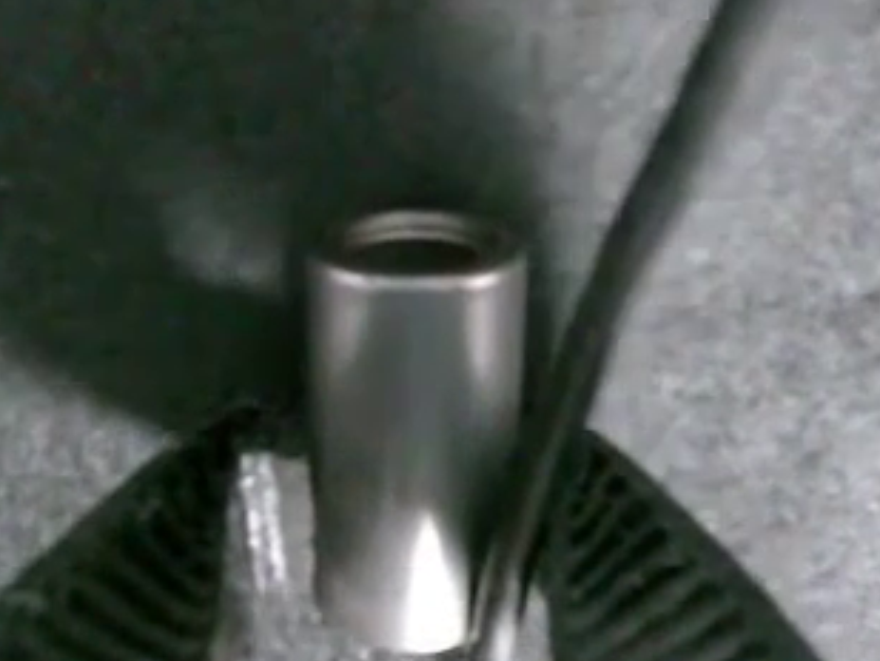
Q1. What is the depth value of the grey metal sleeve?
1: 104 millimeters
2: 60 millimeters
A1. 1: 104 millimeters

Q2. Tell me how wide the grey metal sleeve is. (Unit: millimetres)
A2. 18 millimeters

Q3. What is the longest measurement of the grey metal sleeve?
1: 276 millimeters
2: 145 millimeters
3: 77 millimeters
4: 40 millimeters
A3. 4: 40 millimeters

